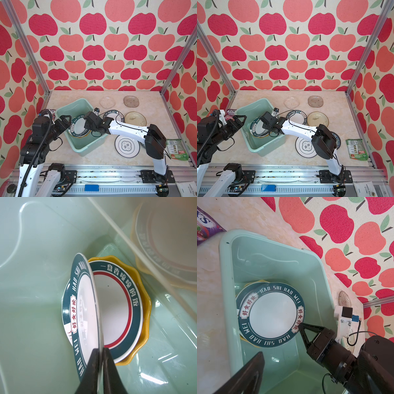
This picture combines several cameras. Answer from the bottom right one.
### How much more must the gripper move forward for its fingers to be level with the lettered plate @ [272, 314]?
155 millimetres

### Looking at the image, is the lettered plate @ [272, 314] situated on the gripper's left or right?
left

